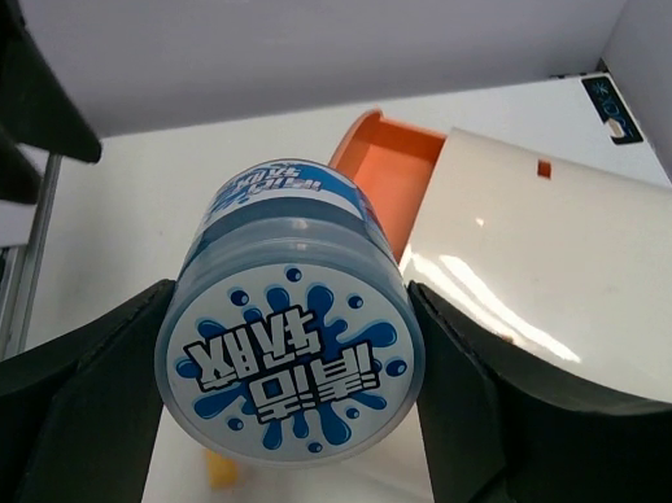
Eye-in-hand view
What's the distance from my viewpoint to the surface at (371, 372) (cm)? 12.1 cm.
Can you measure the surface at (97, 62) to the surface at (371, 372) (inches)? 24.2 in.
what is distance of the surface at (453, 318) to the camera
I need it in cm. 11.7 cm.
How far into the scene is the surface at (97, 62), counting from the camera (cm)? 59.5 cm.
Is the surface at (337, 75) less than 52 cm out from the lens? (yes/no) No.
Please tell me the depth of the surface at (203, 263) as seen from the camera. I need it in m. 0.117 m.
